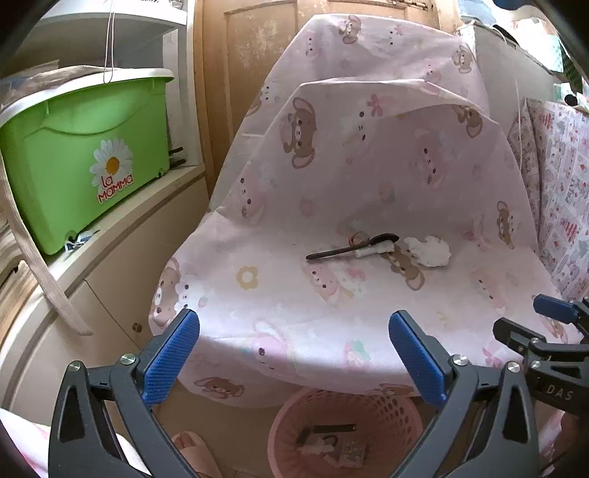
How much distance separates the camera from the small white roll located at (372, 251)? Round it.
Approximately 10 inches
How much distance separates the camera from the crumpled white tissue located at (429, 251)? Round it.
Approximately 9 inches
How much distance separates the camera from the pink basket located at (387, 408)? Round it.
Approximately 12 inches
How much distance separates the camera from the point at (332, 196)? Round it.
Approximately 12 inches
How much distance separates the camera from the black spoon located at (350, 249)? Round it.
Approximately 10 inches
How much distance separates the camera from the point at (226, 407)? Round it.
Approximately 17 inches
